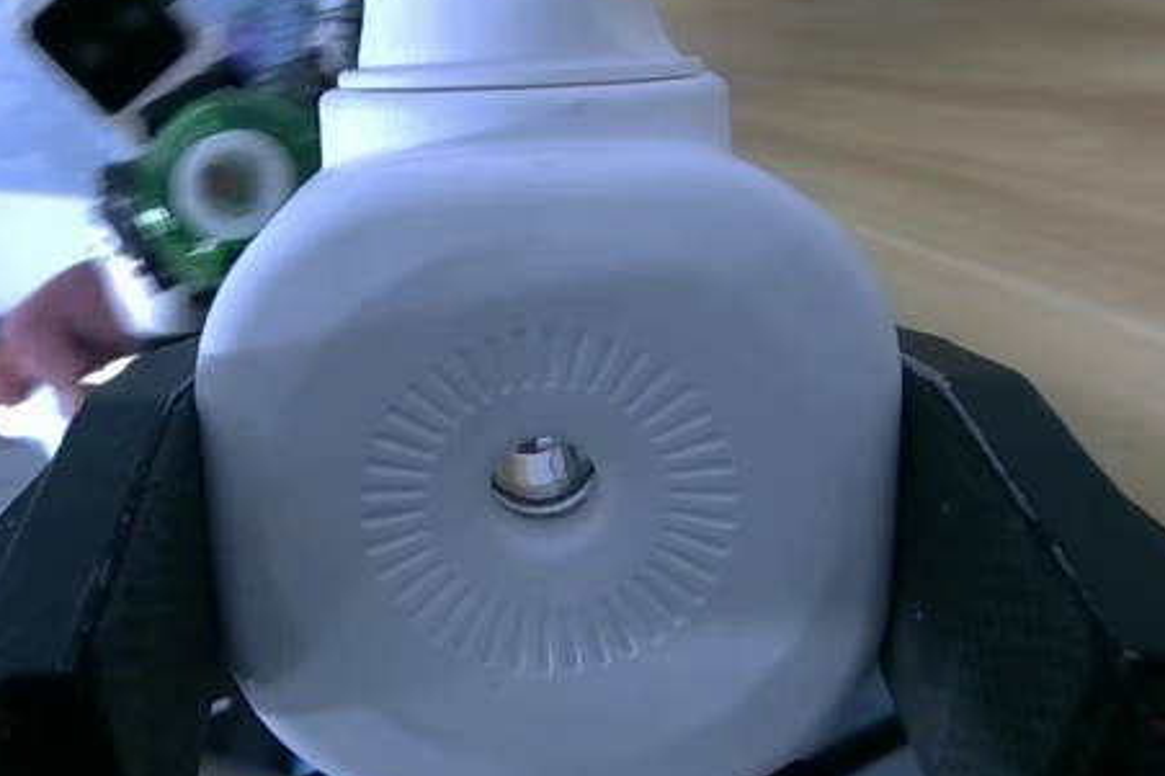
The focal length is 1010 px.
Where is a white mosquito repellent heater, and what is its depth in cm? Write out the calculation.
Position in the image: (550, 377)
Opposite edges: (233, 273), (869, 273)
Apparent span = 869 - 233 = 636 px
Physical span ≈ 4.9 cm
Distance from the camera = focal length × physical span / apparent span = 1010 × 4.9 / 636 = 7.8 cm
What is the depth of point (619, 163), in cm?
7.5
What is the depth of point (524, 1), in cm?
8.0
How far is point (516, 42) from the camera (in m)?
0.080
